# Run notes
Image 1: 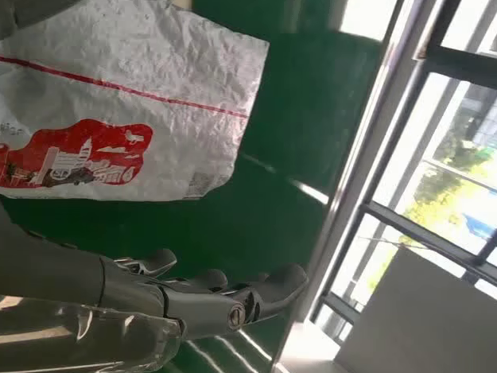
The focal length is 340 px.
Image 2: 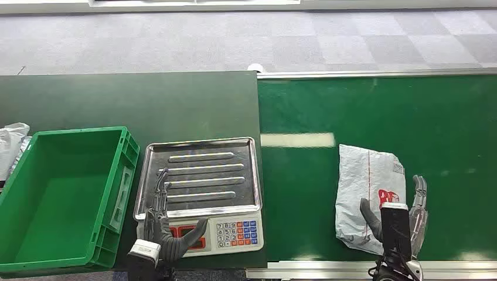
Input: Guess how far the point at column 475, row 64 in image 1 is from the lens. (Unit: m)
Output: about 2.27 metres
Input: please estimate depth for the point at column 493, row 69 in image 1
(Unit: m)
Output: about 2.23 metres
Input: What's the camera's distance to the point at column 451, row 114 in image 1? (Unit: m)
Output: about 2.45 metres
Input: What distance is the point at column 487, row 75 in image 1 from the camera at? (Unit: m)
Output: about 2.24 metres
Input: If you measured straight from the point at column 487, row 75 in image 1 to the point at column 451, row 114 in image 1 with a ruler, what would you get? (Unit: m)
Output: about 0.30 metres
